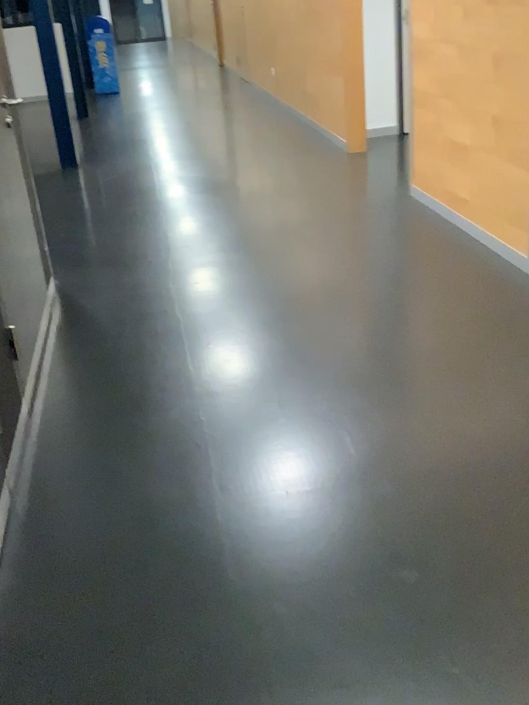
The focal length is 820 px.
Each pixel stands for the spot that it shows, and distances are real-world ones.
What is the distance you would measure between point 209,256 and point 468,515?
256cm

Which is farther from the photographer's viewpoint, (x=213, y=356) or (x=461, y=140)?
(x=461, y=140)

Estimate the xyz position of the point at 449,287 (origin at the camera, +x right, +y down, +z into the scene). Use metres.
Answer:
(0.85, -0.30, 3.78)

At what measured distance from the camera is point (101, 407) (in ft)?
9.89

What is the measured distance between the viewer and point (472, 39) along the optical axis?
4.04 m

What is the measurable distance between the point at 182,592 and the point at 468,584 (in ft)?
2.31

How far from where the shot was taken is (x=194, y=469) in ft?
8.52

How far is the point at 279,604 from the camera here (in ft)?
6.61

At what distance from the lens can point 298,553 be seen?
7.15ft

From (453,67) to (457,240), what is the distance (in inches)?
36.4

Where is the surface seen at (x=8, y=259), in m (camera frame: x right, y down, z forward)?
(-0.99, -0.36, 3.14)

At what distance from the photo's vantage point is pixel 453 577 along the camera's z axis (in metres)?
2.05

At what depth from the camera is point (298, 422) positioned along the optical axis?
2813mm

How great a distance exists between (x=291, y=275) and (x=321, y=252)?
13.9 inches

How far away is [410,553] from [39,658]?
0.95 m

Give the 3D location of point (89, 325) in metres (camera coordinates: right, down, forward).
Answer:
(-0.81, -0.12, 3.76)

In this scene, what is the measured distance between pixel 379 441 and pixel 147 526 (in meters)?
0.80

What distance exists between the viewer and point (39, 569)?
2209 millimetres

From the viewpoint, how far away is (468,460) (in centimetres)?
250
